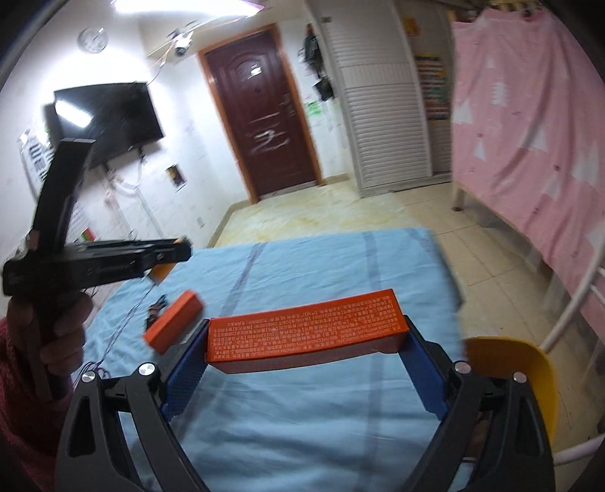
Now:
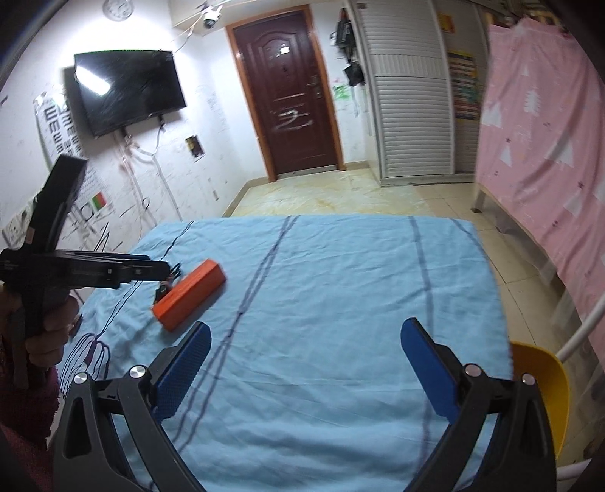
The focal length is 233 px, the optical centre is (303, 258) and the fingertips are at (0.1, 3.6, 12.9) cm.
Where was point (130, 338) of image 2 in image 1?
[127, 363]
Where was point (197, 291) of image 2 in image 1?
[180, 318]
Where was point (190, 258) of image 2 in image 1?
[174, 289]
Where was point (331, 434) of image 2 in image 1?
[293, 431]
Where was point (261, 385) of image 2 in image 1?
[234, 393]
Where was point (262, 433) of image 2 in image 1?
[235, 432]
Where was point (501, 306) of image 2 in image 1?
[458, 306]
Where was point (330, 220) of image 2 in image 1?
[293, 243]
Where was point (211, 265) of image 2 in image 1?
[189, 295]
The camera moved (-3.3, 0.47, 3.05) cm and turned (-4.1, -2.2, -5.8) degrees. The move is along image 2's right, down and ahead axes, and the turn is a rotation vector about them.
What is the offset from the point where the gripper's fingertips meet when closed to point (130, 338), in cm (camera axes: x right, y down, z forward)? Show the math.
Match in image 1: (127, 363)
Lens distortion: too large to triangulate
Estimated depth ≈ 20.7 cm
Right of the camera ≈ -20.5 cm
Down from the camera ≈ 9.4 cm
Offset = (right, down, depth) - fingertips = (-20.5, 9.4, 20.7) - (0.1, 3.6, 12.9) = (-20.6, 5.8, 7.8) cm
Would the fingertips close on that exact spot? no
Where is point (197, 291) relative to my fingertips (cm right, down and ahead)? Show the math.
Match in image 1: (180, 318)
Lens distortion: too large to triangulate
Estimated depth ≈ 22.8 cm
Right of the camera ≈ -11.3 cm
Down from the camera ≈ 3.5 cm
Offset = (right, down, depth) - fingertips = (-11.3, 3.5, 22.8) - (0.1, 3.6, 12.9) = (-11.4, -0.1, 9.9) cm
Would the fingertips close on that exact spot? no
